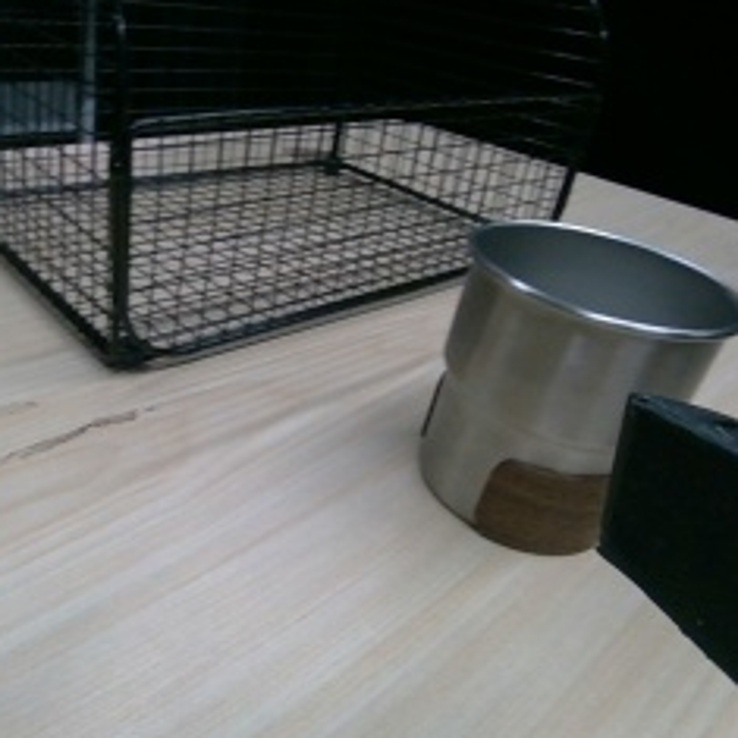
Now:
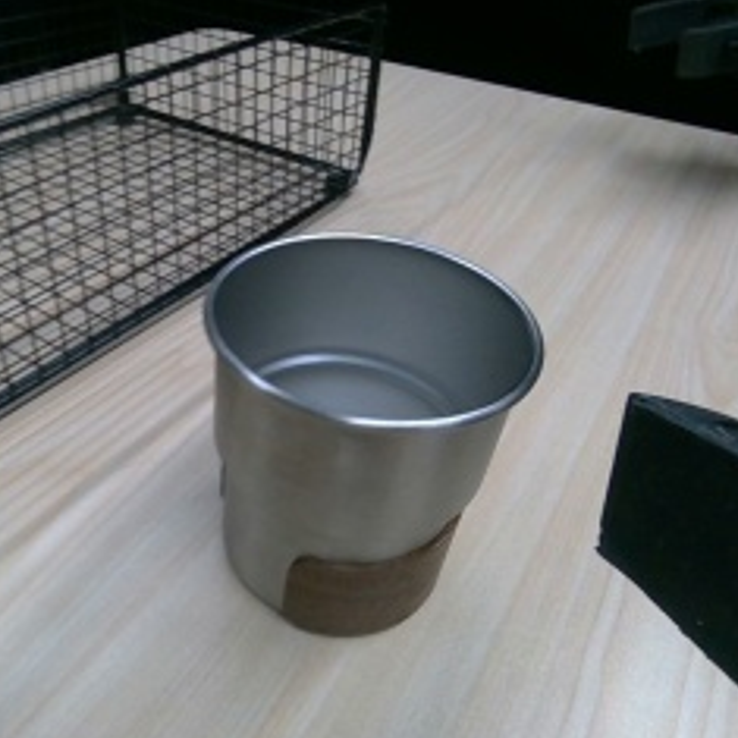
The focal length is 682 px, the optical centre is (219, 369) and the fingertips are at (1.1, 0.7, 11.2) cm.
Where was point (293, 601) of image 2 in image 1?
[487, 504]
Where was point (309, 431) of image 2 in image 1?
[550, 327]
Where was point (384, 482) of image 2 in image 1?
[598, 384]
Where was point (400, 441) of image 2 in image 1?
[620, 347]
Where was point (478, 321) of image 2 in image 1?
[681, 298]
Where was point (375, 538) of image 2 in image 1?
[576, 446]
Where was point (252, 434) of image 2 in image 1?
[497, 337]
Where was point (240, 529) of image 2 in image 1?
[450, 440]
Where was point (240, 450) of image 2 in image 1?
[478, 356]
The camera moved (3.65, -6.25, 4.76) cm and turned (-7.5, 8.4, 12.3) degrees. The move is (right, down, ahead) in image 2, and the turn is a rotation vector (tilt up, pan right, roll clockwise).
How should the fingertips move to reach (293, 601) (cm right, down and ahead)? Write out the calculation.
In image 1: (487, 504)
Lens distortion: small
Corrected for the turn = (487, 504) rotated by (7.5, -8.4, -12.3) degrees = (387, 363)
Shift in y = 363 - 601 = -238 px
Pixels from centre = 363 - 369 = -6 px
Depth = (focal length · move down - pixels from centre · move ahead) / shift = (682 · (-6.25) - (-6) · 4.76) / (-238) = (-4262.5 - (-28.56)) / (-238) = -4233.94 / (-238) = 17.8 cm
Right of the camera = (x - centre x) · depth / focal length = (293 - 219) · 17.8 / 682 = 1.9 cm
Down from the camera = (y - centre y) · depth / focal length = (601 - 369) · 17.8 / 682 = 6.1 cm
Offset = (right, down, depth) - fingertips = (1.9, 6.1, 17.8) - (1.1, 0.7, 11.2) = (0.8, 5.4, 6.6) cm
Would the fingertips close on that exact spot? no
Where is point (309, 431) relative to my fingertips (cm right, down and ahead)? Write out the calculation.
In image 1: (550, 327)
Lens distortion: small
Corrected for the turn = (550, 327) rotated by (7.5, -8.4, -12.3) degrees = (415, 184)
Shift in y = 184 - 431 = -247 px
Pixels from centre = 184 - 369 = -185 px
Depth = (focal length · move down - pixels from centre · move ahead) / shift = (682 · (-6.25) - (-185) · 4.76) / (-247) = (-4262.5 - (-880.6)) / (-247) = -3381.9 / (-247) = 13.7 cm
Right of the camera = (x - centre x) · depth / focal length = (309 - 219) · 13.7 / 682 = 1.8 cm
Down from the camera = (y - centre y) · depth / focal length = (431 - 369) · 13.7 / 682 = 1.2 cm
Offset = (right, down, depth) - fingertips = (1.8, 1.2, 13.7) - (1.1, 0.7, 11.2) = (0.7, 0.5, 2.5) cm
Would the fingertips close on that exact spot? no
